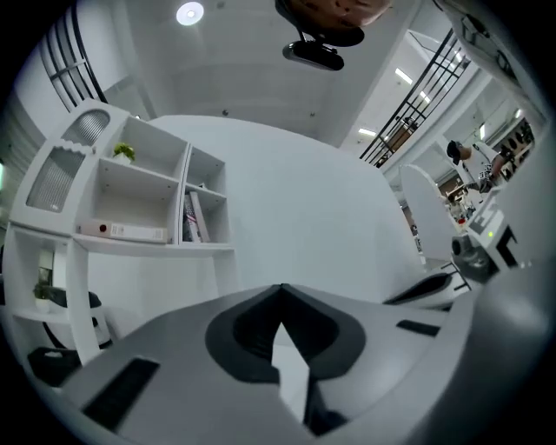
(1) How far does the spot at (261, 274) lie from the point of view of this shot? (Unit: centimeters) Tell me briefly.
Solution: The estimated depth of the spot at (261, 274) from the camera is 84.5 centimeters.
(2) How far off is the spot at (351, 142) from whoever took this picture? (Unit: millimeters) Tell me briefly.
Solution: The spot at (351, 142) appears at a camera distance of 4315 millimeters.
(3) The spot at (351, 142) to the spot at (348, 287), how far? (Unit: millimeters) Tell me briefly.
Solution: The distance from the spot at (351, 142) to the spot at (348, 287) is 5563 millimeters.
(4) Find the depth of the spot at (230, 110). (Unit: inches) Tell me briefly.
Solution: Measured from the camera, the spot at (230, 110) is 124.0 inches away.
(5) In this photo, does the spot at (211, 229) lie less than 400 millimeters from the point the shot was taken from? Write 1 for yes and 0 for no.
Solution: 0
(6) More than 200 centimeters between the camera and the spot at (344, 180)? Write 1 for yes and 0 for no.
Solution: 0
